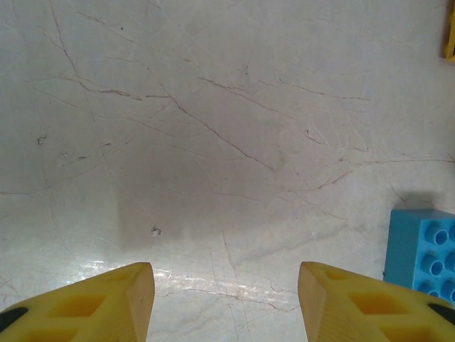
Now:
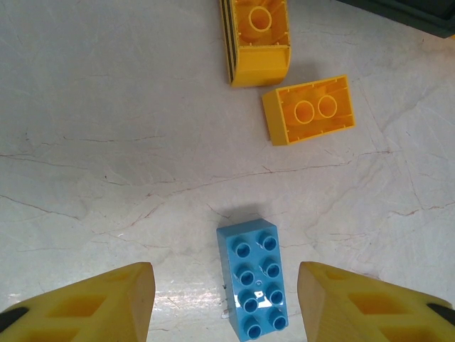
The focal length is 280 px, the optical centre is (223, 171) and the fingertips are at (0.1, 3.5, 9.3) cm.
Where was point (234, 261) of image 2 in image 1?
[422, 247]
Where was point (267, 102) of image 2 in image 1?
out of view
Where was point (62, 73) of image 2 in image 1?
[294, 9]
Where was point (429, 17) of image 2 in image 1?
out of view
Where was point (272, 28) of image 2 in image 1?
out of view
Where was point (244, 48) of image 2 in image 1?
out of view
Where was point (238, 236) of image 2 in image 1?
[432, 220]
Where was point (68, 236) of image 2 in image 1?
[259, 187]
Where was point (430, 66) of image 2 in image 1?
out of view
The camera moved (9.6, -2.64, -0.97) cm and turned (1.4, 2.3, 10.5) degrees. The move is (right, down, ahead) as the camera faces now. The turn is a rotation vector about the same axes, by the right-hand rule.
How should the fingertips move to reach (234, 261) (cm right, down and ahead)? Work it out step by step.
In image 1: (422, 247)
Lens distortion: small
Corrected for the turn = (422, 247) rotated by (-1.4, -2.3, -10.5) degrees = (417, 216)
Shift in x = 417 - 234 = 183 px
Pixels from centre = 417 - 223 = 194 px
Depth = (focal length * move right - pixels from centre * move ahead) / shift = (280 * 9.6 - 194 * (-0.97)) / 183 = (2688 - (-188.18)) / 183 = 2876.18 / 183 = 15.7 cm
Right of the camera = (x - centre x) * depth / focal length = (234 - 223) * 15.7 / 280 = 0.6 cm
Down from the camera = (y - centre y) * depth / focal length = (261 - 171) * 15.7 / 280 = 5.0 cm
From the fingertips = (right, down, depth) - fingertips = (0.6, 5.0, 15.7) - (0.1, 3.5, 9.3) = (0.5, 1.5, 6.4) cm
Between the fingers? no
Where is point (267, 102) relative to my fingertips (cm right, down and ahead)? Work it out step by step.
In image 1: out of view, so can't triangulate
Estimated depth ≈ 16.4 cm
Right of the camera = (x - centre x) * depth / focal length = (267 - 223) * 16.4 / 280 = 2.6 cm
Down from the camera = (y - centre y) * depth / focal length = (102 - 171) * 16.4 / 280 = -4.0 cm
From the fingertips = (right, down, depth) - fingertips = (2.6, -4.0, 16.4) - (0.1, 3.5, 9.3) = (2.5, -7.5, 7.1) cm
Between the fingers? no
